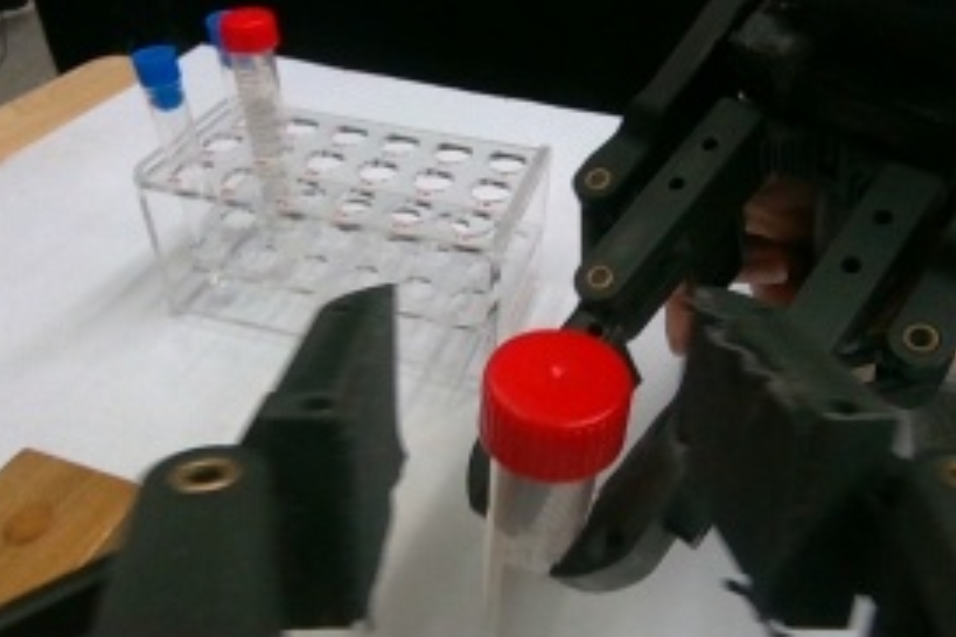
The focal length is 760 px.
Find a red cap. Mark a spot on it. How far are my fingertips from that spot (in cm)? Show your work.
Where the fingertips would meet: pixel (537, 373), depth ≈ 11.4 cm
Red cap: pixel (558, 379), depth ≈ 10.6 cm
Forward = object depth − fingertip depth = 10.6 − 11.4 = -0.8 cm
Right of the fingertips ≈ 0.2 cm
Down from the fingertips ≈ 0.0 cm
Distance = √(forward² + right² + down²) = √((-0.8)² + 0.2² + 0.0²) = 0.8 cm
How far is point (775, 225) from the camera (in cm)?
18.4
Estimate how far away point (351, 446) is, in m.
0.078
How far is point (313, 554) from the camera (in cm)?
8.1
